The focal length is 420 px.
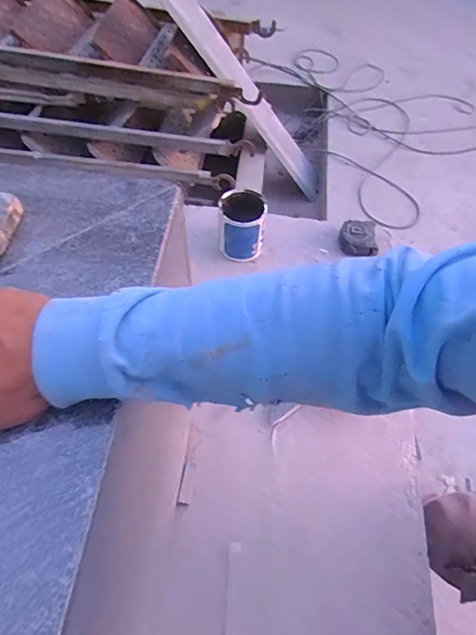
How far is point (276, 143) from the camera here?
2039 millimetres

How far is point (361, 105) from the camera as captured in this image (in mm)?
2501

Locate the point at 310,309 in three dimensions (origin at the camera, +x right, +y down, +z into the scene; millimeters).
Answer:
(45, -5, 259)

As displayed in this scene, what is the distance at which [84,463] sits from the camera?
282mm

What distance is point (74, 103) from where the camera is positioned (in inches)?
74.67

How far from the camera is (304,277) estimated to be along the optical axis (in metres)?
0.275

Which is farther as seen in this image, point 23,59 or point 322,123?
point 322,123

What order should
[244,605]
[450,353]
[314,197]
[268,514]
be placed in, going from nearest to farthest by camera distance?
[450,353], [244,605], [268,514], [314,197]

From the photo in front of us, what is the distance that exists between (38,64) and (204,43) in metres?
0.711

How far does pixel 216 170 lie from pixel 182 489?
1.606m

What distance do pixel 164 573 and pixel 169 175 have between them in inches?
65.61

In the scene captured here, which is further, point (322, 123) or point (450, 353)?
point (322, 123)

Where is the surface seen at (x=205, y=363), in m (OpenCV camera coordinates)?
(-0.021, 0.030, 0.274)

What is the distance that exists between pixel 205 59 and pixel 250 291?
5.882ft

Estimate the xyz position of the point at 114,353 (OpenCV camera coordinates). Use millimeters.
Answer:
(-76, 22, 258)

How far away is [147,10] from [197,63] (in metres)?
0.611

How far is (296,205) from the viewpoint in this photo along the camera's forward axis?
219.4 cm

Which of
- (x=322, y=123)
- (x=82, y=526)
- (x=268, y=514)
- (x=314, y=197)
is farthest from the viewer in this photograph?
(x=322, y=123)

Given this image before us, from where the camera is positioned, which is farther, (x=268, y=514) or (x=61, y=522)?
(x=268, y=514)

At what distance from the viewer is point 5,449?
0.284m

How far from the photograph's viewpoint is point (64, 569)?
249 millimetres

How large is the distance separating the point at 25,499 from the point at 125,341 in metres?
0.121

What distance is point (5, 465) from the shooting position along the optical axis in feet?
0.917
